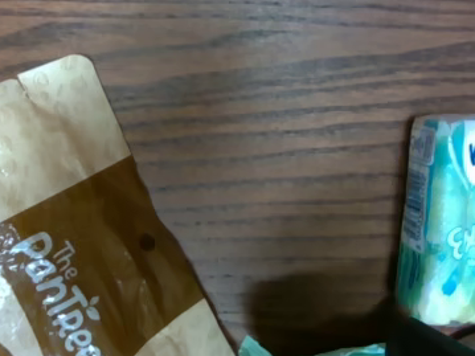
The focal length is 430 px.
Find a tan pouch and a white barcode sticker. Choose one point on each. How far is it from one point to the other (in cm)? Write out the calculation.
Tan pouch: pixel (17, 241), depth ~ 14.7 cm
White barcode sticker: pixel (417, 171), depth ~ 15.6 cm
Offset across the image ~ 14.5 cm
Depth offset = 15.6 - 14.7 = 0.9 cm
Straight-line distance = sqrt(offset across the image**2 + depth offset**2) = sqrt(14.5**2 + 0.9**2) = 14.5 cm
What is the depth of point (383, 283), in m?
0.182
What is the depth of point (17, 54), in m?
0.166
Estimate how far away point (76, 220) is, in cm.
15.5
